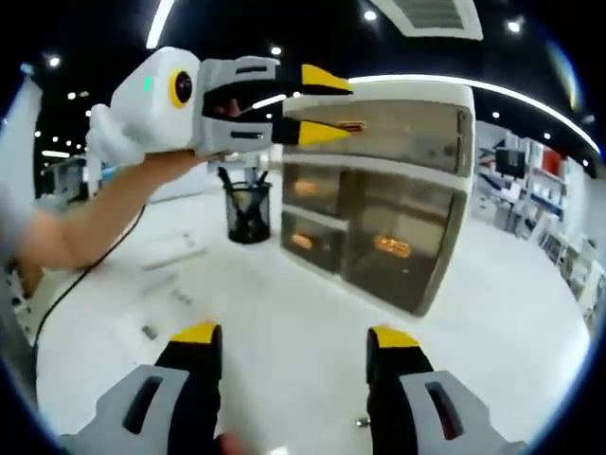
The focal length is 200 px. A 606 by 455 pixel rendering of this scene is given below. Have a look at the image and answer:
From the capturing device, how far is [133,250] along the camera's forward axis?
0.33 m

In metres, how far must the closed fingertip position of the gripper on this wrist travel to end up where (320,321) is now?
0.07

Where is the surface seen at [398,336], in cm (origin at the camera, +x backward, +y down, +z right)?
(-8.8, 5.4, 5.4)

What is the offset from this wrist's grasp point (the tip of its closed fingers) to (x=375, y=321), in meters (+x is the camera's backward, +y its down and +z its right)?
(-0.050, 0.032, 0.067)

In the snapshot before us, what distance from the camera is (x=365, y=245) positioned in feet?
0.65

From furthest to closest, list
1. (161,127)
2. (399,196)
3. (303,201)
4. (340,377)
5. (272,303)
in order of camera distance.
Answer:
(303,201), (272,303), (399,196), (340,377), (161,127)

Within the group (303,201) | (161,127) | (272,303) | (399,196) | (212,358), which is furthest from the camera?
(303,201)

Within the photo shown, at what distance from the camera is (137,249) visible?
33.4cm

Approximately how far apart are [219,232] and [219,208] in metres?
0.26

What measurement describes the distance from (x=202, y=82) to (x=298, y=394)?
248 mm

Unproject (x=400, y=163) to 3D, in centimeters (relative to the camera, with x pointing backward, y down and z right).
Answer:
(-15.0, -6.1, 8.8)

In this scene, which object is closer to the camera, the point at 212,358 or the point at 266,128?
the point at 212,358

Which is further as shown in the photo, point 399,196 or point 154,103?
point 399,196

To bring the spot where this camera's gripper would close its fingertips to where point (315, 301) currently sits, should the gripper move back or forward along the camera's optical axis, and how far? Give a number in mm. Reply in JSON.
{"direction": "forward", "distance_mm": 86}

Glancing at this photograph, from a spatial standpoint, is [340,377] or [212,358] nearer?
[212,358]

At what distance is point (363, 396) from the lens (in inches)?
4.08

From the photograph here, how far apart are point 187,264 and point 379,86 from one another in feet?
1.13

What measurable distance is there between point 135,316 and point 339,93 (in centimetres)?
30.3

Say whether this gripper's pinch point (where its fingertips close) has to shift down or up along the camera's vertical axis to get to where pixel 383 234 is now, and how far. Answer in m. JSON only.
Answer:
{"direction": "up", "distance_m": 0.055}

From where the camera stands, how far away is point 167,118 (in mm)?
100

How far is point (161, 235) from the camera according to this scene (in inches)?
16.24

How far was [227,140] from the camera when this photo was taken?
0.14 metres

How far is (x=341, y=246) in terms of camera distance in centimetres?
22.4

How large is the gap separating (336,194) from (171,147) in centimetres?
16.6

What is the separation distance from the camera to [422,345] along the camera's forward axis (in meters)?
0.14

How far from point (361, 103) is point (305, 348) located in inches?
9.01

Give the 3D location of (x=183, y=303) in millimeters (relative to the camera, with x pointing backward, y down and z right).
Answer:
(-183, 75, -124)
